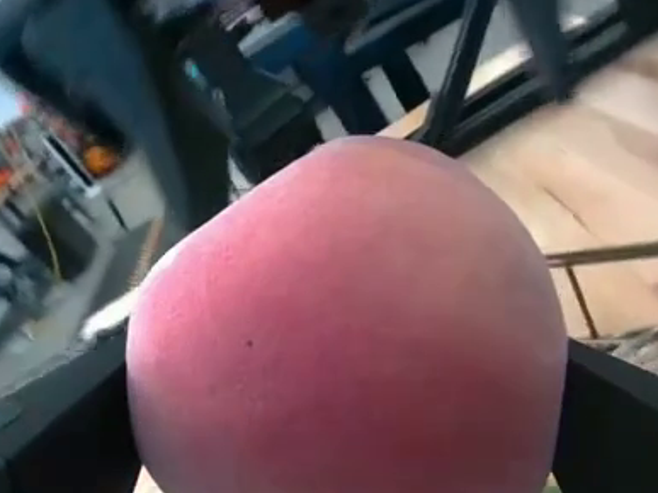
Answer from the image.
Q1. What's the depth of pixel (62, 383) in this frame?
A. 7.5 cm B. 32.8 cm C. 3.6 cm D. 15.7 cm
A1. A

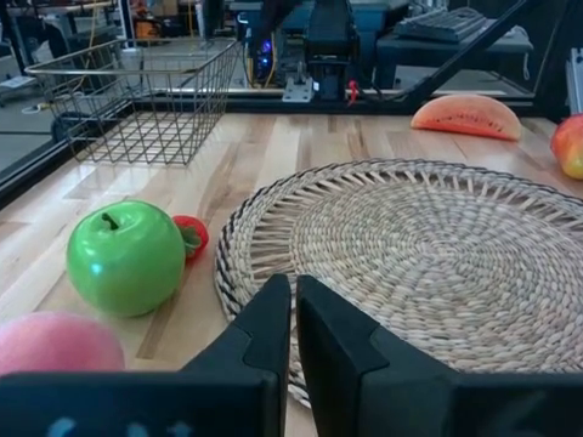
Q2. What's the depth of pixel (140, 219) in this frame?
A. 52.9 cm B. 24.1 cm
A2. B

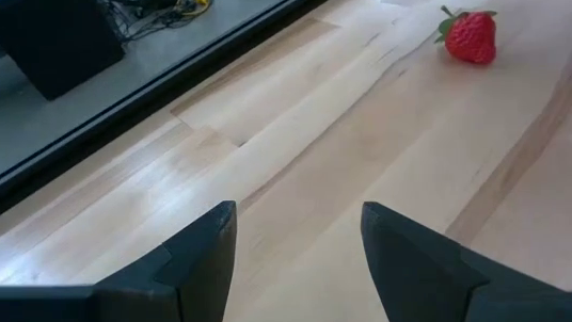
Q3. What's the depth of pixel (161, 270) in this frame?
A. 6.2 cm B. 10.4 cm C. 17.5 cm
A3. A

